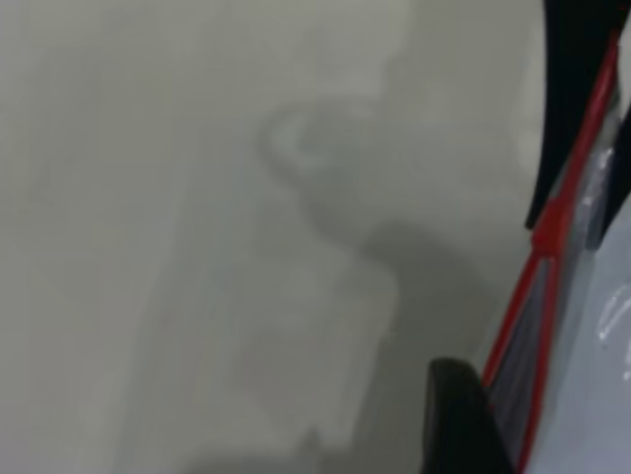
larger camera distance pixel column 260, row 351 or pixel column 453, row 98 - pixel column 453, row 98
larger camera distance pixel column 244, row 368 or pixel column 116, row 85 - pixel column 116, row 85
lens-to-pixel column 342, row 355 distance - 0.282 meters
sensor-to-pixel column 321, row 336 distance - 0.284 meters
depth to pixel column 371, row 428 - 0.273 meters
